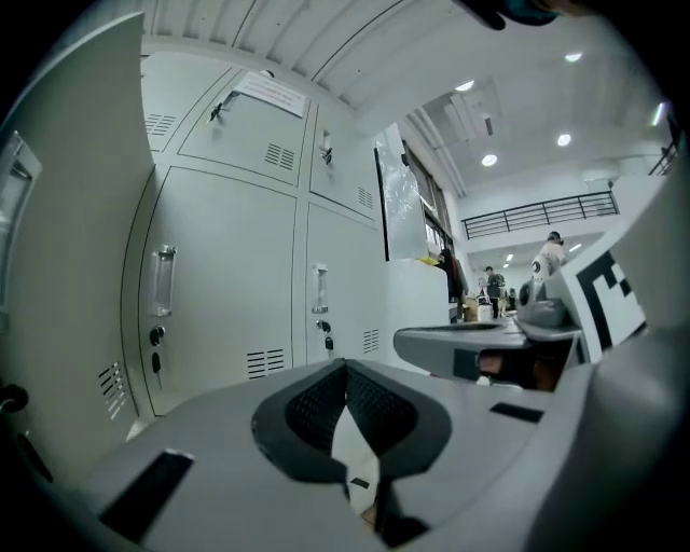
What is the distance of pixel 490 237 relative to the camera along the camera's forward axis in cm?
436.7

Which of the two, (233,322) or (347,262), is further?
(347,262)

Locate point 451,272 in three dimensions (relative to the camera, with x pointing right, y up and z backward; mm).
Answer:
(1366, 68, -1859)

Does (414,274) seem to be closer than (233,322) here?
No

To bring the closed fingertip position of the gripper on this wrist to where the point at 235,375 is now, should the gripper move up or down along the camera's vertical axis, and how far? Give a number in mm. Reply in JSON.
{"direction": "down", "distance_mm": 112}

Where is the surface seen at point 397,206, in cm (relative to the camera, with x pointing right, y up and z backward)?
(24.7, 33.2, -70.3)

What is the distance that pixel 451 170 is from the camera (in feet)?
13.835

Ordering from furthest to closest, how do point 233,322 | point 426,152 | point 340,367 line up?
point 426,152 > point 233,322 > point 340,367

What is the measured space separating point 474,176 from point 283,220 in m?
6.988

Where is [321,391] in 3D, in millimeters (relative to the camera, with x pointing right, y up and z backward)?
(-12, -62, -78)

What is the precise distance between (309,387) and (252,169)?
38.5cm

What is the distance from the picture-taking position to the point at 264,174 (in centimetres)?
29.2

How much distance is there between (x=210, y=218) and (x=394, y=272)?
0.533 m

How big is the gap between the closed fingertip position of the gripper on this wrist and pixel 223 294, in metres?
0.238

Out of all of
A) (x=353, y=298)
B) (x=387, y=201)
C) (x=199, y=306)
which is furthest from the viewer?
(x=387, y=201)

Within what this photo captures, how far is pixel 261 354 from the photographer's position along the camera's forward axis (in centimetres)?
25.6

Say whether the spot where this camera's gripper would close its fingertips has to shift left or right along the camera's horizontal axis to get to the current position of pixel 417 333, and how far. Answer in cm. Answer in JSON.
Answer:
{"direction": "right", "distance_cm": 4.8}

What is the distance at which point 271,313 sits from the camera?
27.8cm

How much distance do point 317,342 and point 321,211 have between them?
1.002ft

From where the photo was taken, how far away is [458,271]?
6.083ft

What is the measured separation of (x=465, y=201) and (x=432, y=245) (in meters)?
5.347

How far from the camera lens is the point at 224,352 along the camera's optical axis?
0.711 ft

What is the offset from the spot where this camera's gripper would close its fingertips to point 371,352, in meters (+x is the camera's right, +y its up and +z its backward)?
(0.071, -0.163, -0.334)

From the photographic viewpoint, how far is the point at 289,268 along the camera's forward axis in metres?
0.313

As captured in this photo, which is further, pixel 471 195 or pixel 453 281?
pixel 471 195

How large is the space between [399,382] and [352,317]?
13.29 inches

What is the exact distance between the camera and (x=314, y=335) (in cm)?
33.2
